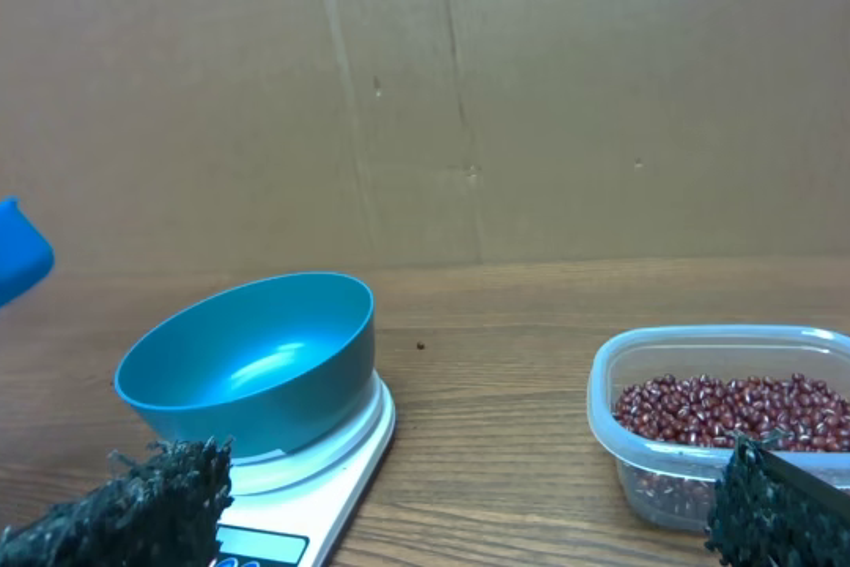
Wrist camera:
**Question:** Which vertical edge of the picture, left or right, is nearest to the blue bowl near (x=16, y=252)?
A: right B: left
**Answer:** B

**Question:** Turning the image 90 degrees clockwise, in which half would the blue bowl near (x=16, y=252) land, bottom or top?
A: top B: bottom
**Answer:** A

